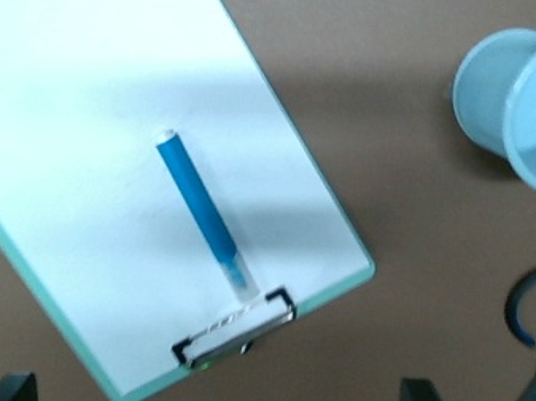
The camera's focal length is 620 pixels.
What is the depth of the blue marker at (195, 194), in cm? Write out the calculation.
Real size ≈ 13.3 cm
Edges: (164, 134), (250, 298)
Size in the image = sqrt((250 - 164)^2 + (298 - 134)^2) = 185 px
Distance from the camera = focal length * real size / size in the image = 620 * 13.3 / 185 = 44.6 cm
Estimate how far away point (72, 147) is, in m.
0.420
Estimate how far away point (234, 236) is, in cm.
43.3
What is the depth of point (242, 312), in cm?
44.5
